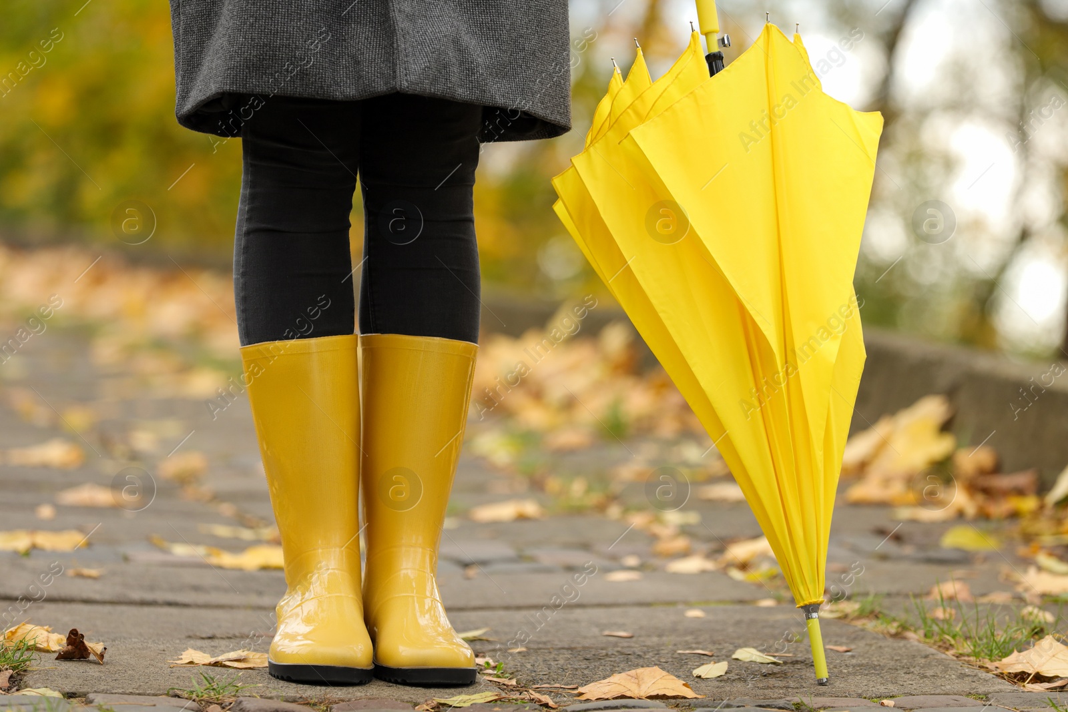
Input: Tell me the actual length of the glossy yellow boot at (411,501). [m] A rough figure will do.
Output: About 0.4 meters.
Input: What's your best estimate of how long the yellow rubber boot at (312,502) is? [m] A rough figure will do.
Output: It's 0.4 meters long.
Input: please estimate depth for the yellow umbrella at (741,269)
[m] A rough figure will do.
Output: I'd say 1.5 meters.
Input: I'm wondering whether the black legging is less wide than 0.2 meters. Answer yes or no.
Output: No.
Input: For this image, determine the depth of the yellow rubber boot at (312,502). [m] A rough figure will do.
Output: The camera is 1.7 meters from the yellow rubber boot at (312,502).
